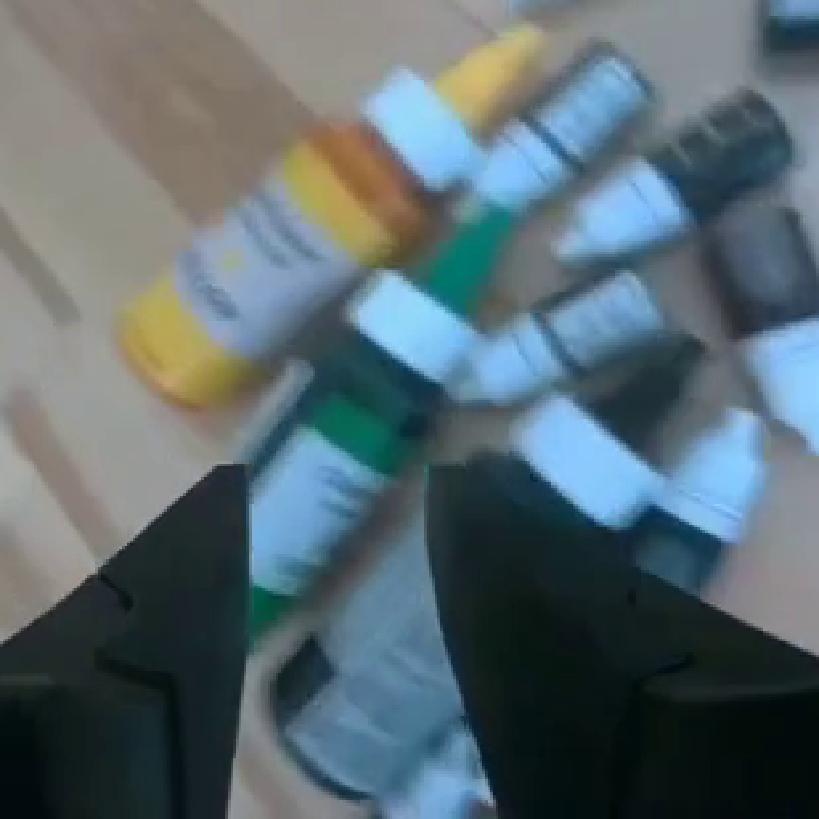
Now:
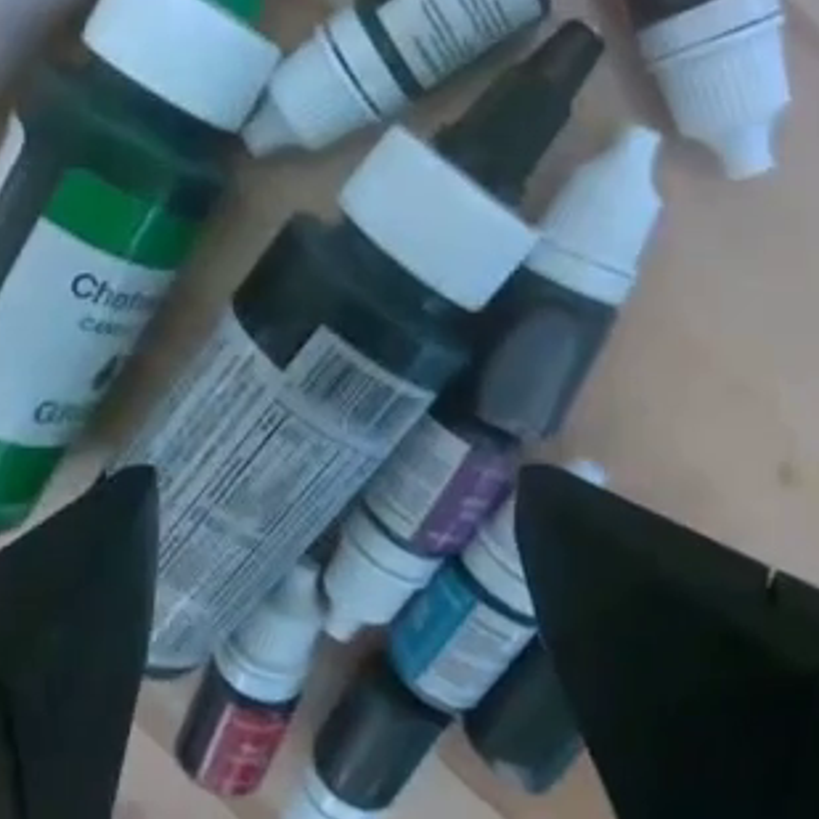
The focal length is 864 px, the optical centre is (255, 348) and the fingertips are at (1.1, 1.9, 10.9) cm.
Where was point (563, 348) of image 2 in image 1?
[684, 570]
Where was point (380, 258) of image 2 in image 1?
[543, 485]
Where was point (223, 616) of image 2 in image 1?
[393, 752]
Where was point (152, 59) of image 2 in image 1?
[392, 332]
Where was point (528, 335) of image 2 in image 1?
[656, 556]
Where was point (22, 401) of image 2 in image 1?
[274, 555]
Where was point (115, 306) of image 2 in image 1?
[347, 495]
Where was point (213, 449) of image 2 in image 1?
[407, 603]
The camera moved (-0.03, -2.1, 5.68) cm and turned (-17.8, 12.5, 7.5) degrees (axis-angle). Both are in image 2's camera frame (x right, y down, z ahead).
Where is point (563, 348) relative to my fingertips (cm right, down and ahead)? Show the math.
Match in image 1: (684, 570)
Lens distortion: small
Corrected for the turn = (684, 570) rotated by (17.8, -12.5, -7.5) degrees = (468, 250)
Disparity in y = 250 - 348 = -98 px
Pixels from centre = 250 - 348 = -98 px
Depth = (focal length · move down - pixels from centre · move ahead) / disparity = (864 · (-2.1) - (-98) · 5.68) / (-98) = (-1814.4 - (-556.64)) / (-98) = -1257.76 / (-98) = 12.8 cm
Right of the camera = (x - centre x) · depth / focal length = (563 - 255) · 12.8 / 864 = 4.6 cm
Down from the camera = (y - centre y) · depth / focal length = (348 - 348) · 12.8 / 864 = 0.0 cm
From the fingertips = (right, down, depth) - fingertips = (4.6, 0.0, 12.8) - (1.1, 1.9, 10.9) = (3.5, -1.9, 1.9) cm
If I closed now, would that point be between the fingertips? no
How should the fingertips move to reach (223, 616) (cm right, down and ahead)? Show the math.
Match in image 1: (393, 752)
Lens distortion: small
Corrected for the turn = (393, 752) rotated by (17.8, -12.5, -7.5) degrees = (229, 447)
Disparity in y = 447 - 616 = -169 px
Pixels from centre = 447 - 348 = 99 px
Depth = (focal length · move down - pixels from centre · move ahead) / disparity = (864 · (-2.1) - 99 · 5.68) / (-169) = (-1814.4 - 562.32) / (-169) = -2376.72 / (-169) = 14.1 cm
Right of the camera = (x - centre x) · depth / focal length = (223 - 255) · 14.1 / 864 = -0.5 cm
Down from the camera = (y - centre y) · depth / focal length = (616 - 348) · 14.1 / 864 = 4.4 cm
From the fingertips = (right, down, depth) - fingertips = (-0.5, 4.4, 14.1) - (1.1, 1.9, 10.9) = (-1.6, 2.5, 3.2) cm
If I closed now, would that point be between the fingertips? no
